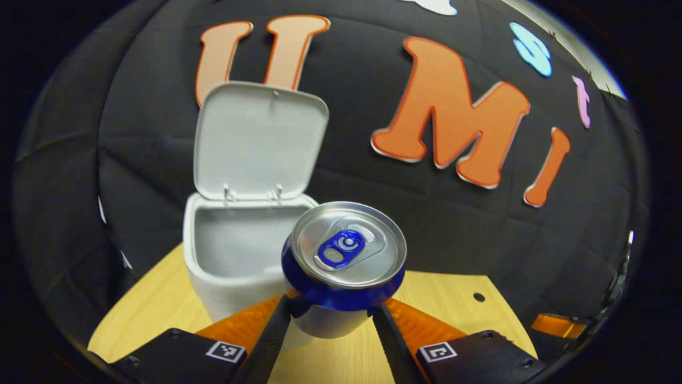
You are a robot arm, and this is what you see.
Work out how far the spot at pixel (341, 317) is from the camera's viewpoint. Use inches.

3.7 in.

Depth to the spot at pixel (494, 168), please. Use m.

The spot at pixel (494, 168) sits about 0.390 m away.

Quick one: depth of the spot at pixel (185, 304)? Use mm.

It's roughly 328 mm from the lens.

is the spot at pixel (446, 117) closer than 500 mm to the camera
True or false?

True

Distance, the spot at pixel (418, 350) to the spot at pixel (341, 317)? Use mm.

Approximately 46 mm.

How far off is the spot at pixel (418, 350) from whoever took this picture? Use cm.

6.3 cm from the camera.

